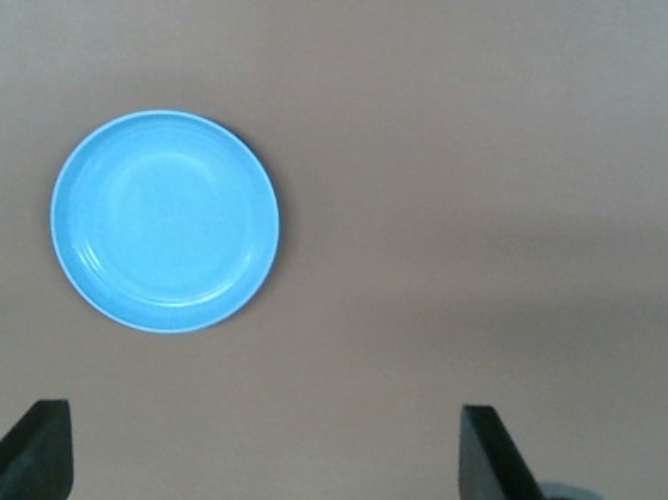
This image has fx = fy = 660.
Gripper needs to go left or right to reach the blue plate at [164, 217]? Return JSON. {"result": "left"}
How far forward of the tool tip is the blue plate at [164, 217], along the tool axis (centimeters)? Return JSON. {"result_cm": 42.9}
